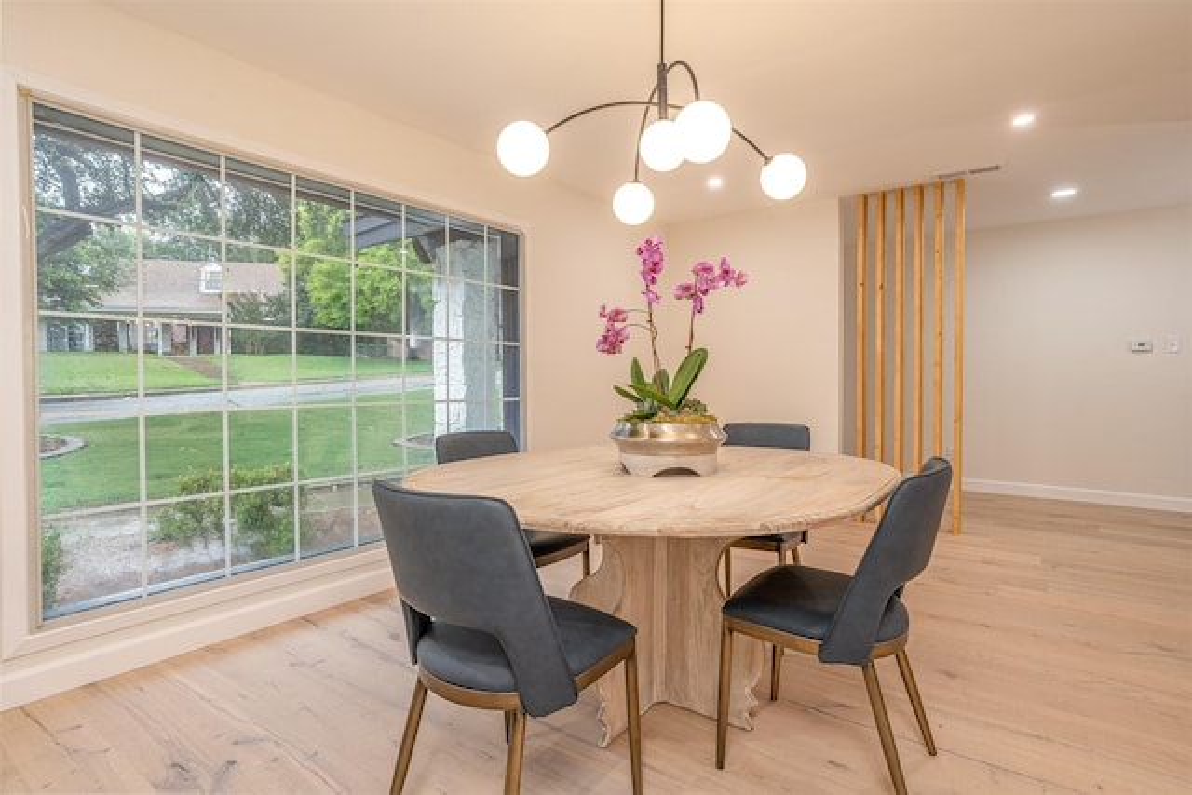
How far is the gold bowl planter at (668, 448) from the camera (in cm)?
181.3
